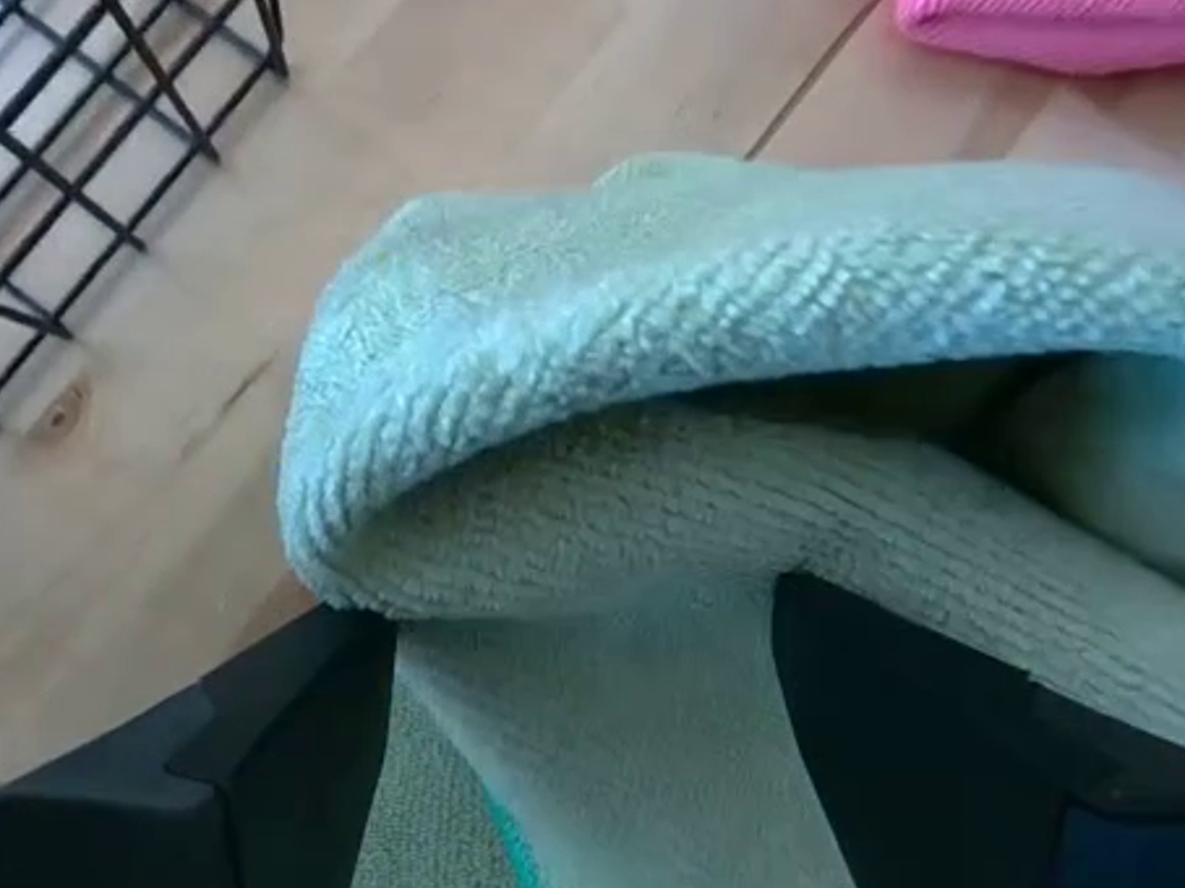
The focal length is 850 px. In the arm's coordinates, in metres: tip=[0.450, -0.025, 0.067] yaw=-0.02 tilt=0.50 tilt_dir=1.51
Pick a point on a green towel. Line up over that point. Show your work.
Green towel: pixel (766, 432)
Where the gripper would land: (589, 611)
Error right in the image ≈ 0.018 m
Error up in the image ≈ 0.020 m
Image right, in the arm's axes = (cos(yaw), sin(yaw)) = (cos(-0.02), sin(-0.02)) = (1.000, -0.020)
Image up, in the arm's axes = (-sin(yaw), cos(yaw)) = (0.020, 1.000)
Move = error right × image right + error up × image up = 0.018 × (1.000, -0.020) + 0.020 × (0.020, 1.000) = (0.018, 0.020) m
Goal = tip + move = (0.450, -0.025) + (0.018, 0.020) = (0.468, -0.005) m
Length of the move = √(0.018² + 0.020²) = 0.027 m
Lined up to begin with (within 0.02 m)? 0.027 ≥ 0.02, so no
